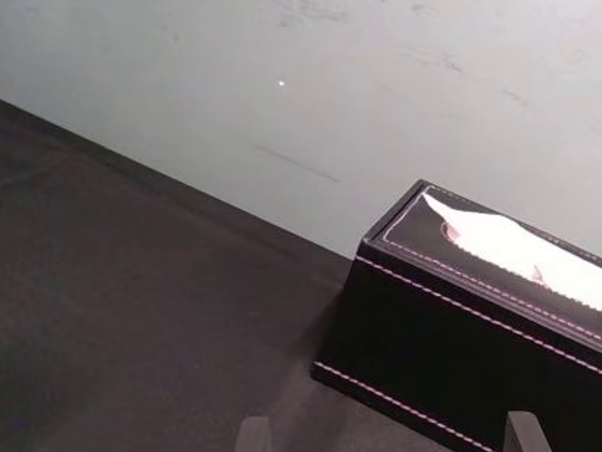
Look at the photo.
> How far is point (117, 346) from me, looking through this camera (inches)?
12.6 in or so.
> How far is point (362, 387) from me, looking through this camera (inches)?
12.9 in or so.
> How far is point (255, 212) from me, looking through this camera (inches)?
31.9 in or so.
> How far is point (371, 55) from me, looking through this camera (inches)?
26.6 in or so.
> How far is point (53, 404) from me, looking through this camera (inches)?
10.8 in or so.
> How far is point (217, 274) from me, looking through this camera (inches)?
15.9 in or so.
